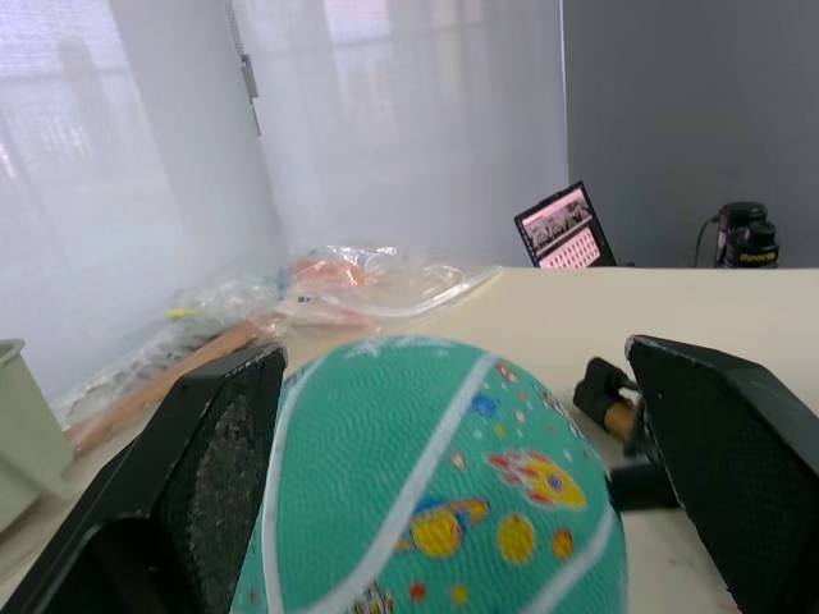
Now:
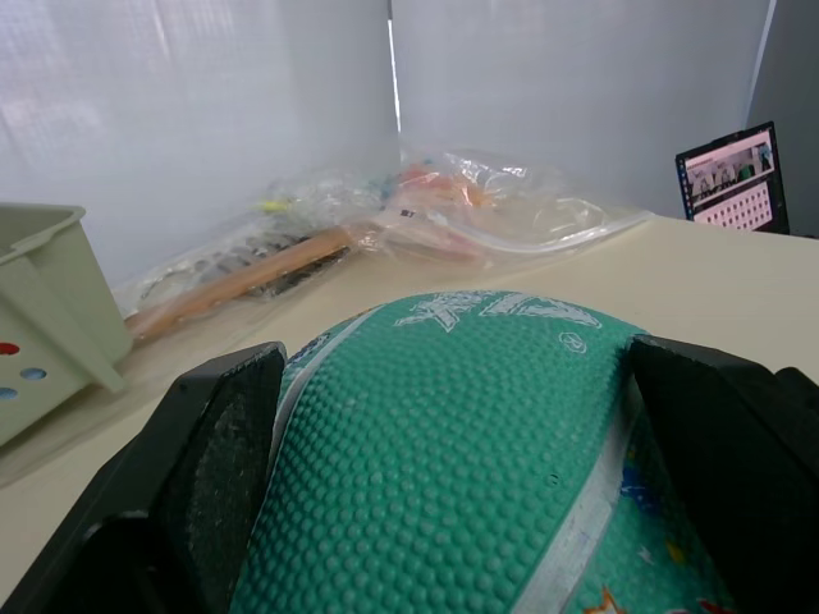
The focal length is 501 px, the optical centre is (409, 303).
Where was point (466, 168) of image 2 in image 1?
[346, 254]
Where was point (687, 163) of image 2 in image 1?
[524, 222]
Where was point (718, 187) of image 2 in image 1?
[552, 237]
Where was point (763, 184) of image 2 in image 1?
[586, 229]
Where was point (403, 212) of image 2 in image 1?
[300, 299]
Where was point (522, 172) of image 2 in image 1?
[393, 250]
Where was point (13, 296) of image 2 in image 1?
out of view
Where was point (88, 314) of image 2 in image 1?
[36, 431]
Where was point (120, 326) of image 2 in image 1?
[62, 438]
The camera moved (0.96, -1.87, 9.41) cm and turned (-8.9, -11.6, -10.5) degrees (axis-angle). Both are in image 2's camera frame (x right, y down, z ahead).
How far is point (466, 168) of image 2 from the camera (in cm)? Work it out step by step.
Match in image 1: (346, 254)
Lens distortion: small
With the camera's turn undone = (346, 254) rotated by (8.9, 11.6, 10.5) degrees = (465, 172)
Disparity in y = 172 − 168 = 4 px, too small to triangulate
Estimated depth ≈ 64.9 cm
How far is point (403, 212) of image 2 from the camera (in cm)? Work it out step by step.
Match in image 1: (300, 299)
Lens distortion: small
With the camera's turn undone = (300, 299) rotated by (8.9, 11.6, 10.5) degrees = (412, 211)
Disparity in x = 412 − 403 = 9 px, too small to triangulate
Estimated depth ≈ 57.7 cm
